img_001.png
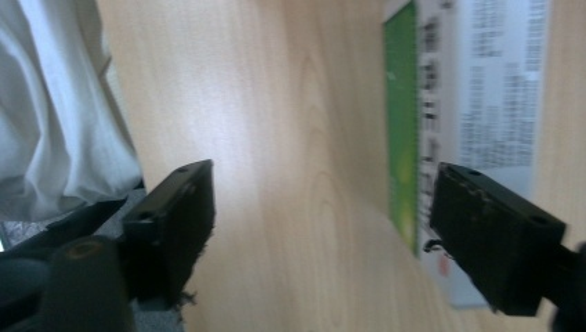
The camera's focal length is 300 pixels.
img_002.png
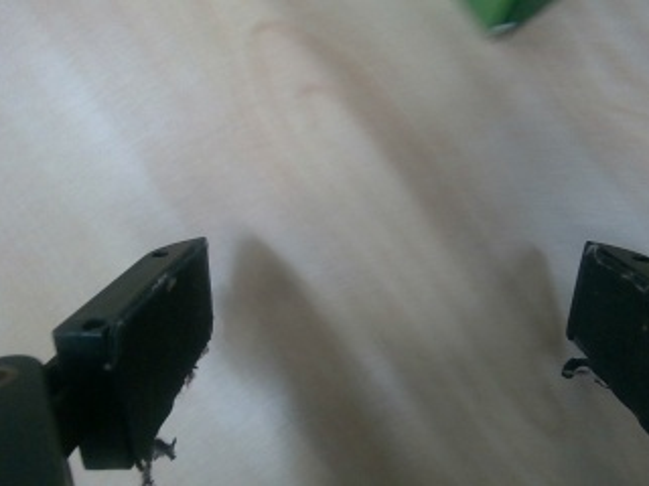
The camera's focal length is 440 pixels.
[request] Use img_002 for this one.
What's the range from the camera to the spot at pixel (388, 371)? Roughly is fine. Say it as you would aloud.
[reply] Eleven centimetres
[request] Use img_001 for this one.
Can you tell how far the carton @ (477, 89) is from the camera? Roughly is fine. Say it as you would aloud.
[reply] Eleven centimetres
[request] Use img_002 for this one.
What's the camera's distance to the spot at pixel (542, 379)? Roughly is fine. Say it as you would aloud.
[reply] Ten centimetres
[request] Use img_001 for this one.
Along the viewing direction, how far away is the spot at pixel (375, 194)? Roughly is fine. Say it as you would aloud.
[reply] Twenty-one centimetres
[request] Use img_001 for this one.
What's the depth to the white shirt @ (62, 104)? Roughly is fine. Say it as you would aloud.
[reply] Twenty-two centimetres
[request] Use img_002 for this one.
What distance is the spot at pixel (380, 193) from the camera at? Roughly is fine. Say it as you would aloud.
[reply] Eleven centimetres
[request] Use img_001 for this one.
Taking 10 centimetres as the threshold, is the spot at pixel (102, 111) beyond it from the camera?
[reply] Yep
